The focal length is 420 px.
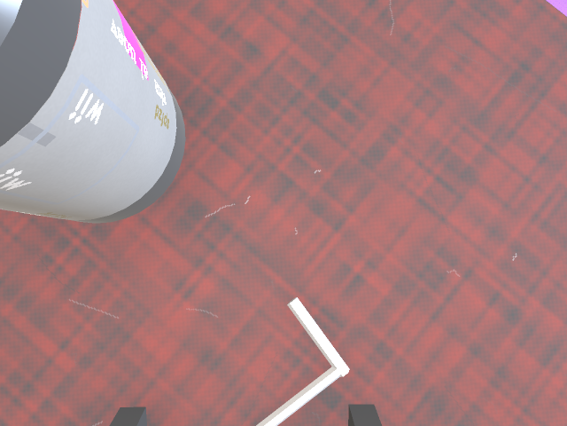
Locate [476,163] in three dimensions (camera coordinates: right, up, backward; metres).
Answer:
(0.074, 0.019, -0.160)

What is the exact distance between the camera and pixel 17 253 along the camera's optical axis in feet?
0.501

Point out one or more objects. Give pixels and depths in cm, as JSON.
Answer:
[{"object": "hex key", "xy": [319, 382], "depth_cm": 14.7}]

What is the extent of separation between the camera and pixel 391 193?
0.518 feet

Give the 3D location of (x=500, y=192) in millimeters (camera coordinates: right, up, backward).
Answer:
(82, 8, -159)

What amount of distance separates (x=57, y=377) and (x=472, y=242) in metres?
0.159

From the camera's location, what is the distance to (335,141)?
6.27 inches

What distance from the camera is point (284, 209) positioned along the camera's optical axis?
0.156 m

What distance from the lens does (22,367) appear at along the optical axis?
0.489ft

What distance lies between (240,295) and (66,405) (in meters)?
0.072

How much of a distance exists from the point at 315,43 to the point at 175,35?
5.4 centimetres

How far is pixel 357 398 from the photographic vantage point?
151mm

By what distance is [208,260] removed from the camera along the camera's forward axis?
0.506ft

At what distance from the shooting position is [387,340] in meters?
0.153
